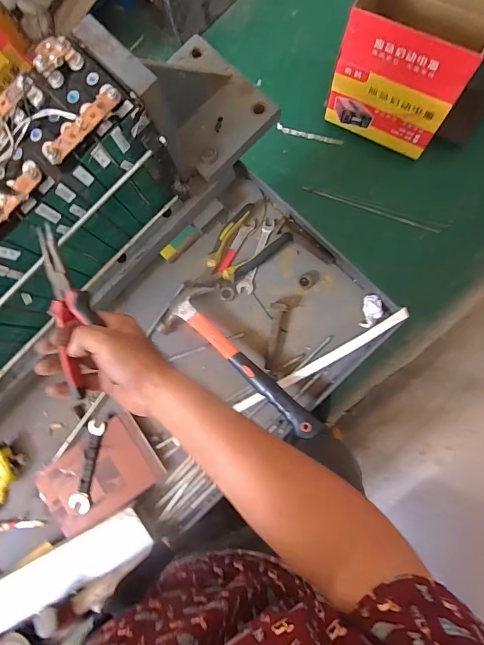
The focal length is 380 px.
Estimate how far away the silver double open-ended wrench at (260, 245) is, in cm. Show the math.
Edges: (273, 218), (240, 294)
True span across the line of sight ≈ 15.1 cm
Apparent span = √((273 - 240)² + (294 - 218)²) = 83 px
Distance = focal length × true span / apparent span = 380 × 15.1 / 83 = 69.1 cm
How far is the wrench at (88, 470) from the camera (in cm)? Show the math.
Edges: (100, 421), (77, 514)
True span across the line of sight ≈ 16.9 cm
Apparent span = √((100 - 77)² + (514 - 421)²) = 96 px
Distance = focal length × true span / apparent span = 380 × 16.9 / 96 = 66.9 cm
